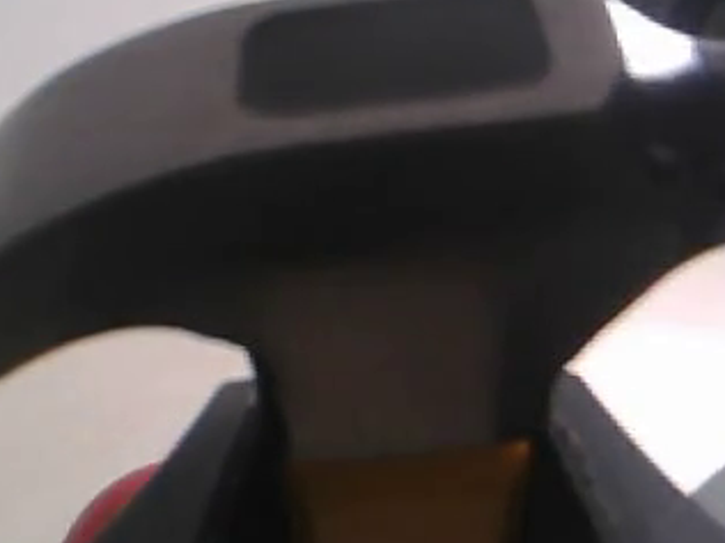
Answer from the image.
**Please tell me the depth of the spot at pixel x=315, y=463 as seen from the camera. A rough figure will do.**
9 cm

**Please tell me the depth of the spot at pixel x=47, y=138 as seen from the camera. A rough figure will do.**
8 cm

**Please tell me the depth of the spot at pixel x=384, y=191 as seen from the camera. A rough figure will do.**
7 cm

